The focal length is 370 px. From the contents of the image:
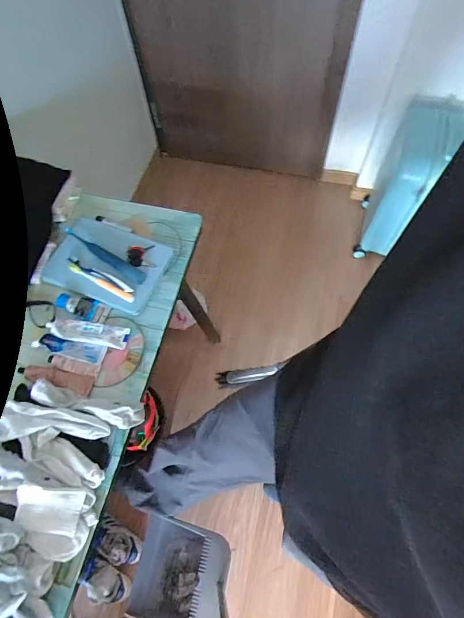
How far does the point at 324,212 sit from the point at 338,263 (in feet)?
0.968

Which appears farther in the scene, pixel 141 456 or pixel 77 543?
pixel 141 456

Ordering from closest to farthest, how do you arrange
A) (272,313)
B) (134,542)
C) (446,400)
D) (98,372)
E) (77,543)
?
(446,400), (77,543), (98,372), (134,542), (272,313)

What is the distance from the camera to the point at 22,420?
2.323ft

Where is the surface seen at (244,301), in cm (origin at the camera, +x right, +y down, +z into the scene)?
(7.0, -4.4, 212.6)

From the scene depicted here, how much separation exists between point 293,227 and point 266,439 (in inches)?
62.47

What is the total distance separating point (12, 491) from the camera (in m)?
0.651

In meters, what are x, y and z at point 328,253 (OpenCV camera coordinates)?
(0.536, -0.309, 2.083)

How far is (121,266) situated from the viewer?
872 mm

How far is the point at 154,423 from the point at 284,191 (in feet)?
4.564

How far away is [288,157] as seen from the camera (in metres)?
1.920

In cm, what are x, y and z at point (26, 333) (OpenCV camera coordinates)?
(-45.5, 5.4, 82.8)

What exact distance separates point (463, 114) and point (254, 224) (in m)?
1.013

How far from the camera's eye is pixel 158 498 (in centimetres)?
107.5

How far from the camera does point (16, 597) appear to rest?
1.857 ft

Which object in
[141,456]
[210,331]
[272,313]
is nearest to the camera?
[141,456]

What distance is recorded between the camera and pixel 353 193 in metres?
1.967

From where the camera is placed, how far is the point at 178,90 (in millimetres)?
1740

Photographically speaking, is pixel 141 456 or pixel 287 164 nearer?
pixel 141 456

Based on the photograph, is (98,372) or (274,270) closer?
(98,372)

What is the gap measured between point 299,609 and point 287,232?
1.623m

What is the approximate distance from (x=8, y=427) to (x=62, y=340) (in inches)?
7.73

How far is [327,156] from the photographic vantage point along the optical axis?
1887 millimetres
